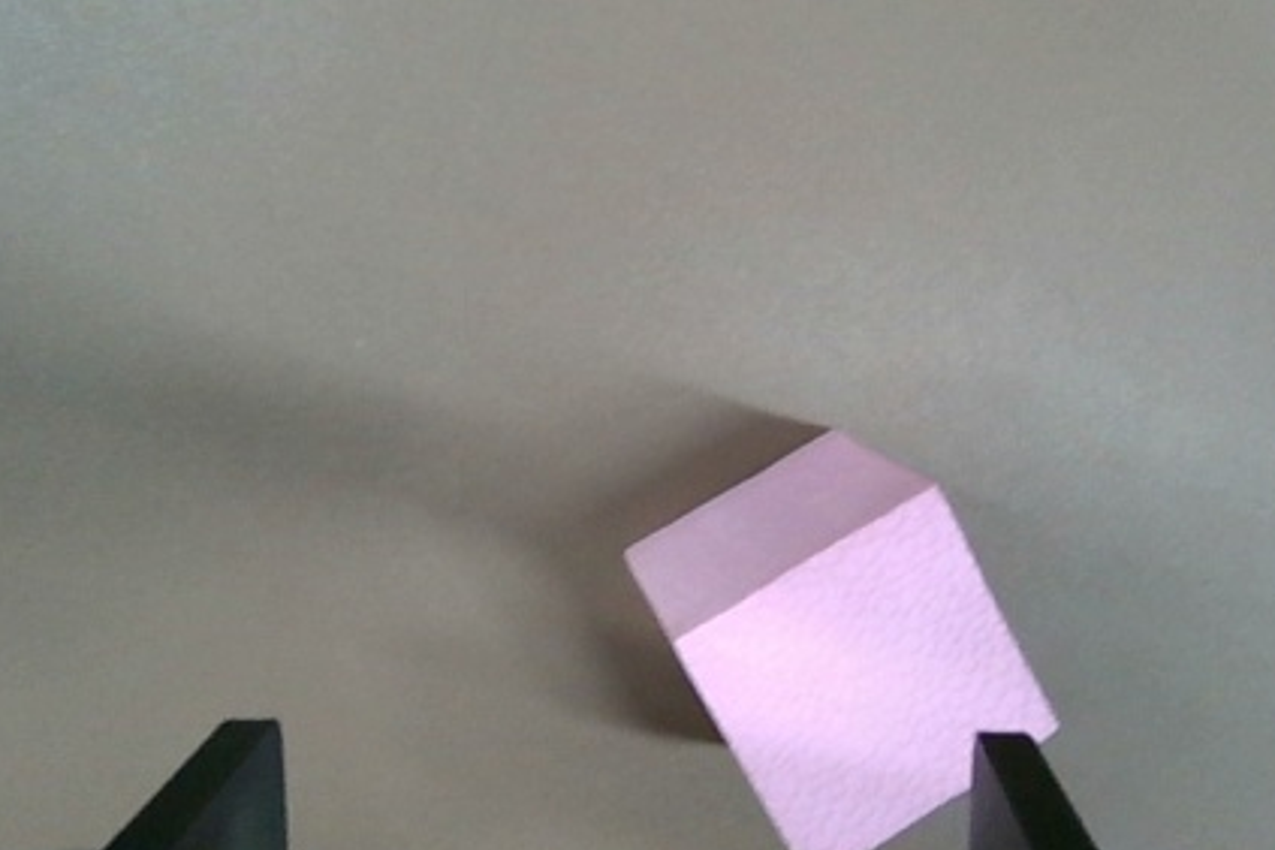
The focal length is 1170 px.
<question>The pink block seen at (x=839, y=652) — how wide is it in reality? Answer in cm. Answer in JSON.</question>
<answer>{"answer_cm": 6.0}</answer>
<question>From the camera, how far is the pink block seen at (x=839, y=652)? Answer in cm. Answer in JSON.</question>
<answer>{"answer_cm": 22.6}</answer>
